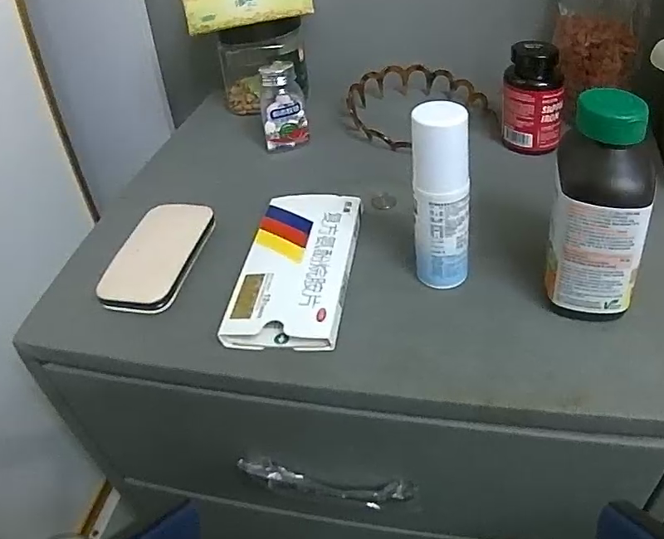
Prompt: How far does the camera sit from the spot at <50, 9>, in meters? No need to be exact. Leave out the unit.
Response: 0.61

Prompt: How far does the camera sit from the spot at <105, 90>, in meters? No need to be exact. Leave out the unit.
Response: 0.71

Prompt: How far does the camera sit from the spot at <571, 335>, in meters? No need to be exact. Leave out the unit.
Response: 0.37

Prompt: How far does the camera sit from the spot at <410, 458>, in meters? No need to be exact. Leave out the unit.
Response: 0.39

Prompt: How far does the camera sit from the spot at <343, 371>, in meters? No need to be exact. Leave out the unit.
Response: 0.37

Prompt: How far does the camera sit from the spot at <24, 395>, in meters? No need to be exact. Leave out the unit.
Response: 0.62

